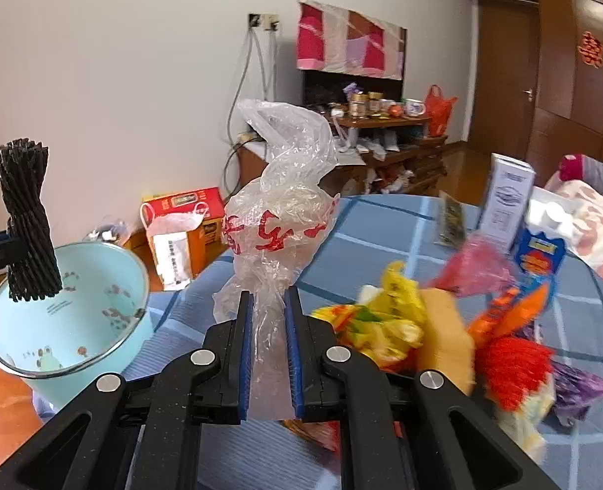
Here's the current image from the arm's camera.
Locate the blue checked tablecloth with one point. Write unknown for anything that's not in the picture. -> column 392, row 238
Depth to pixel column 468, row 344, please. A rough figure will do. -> Roughly 0.16 metres
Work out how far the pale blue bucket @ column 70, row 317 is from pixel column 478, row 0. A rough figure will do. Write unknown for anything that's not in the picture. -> Roughly 4.58 metres
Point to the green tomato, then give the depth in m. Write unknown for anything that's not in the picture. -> unknown
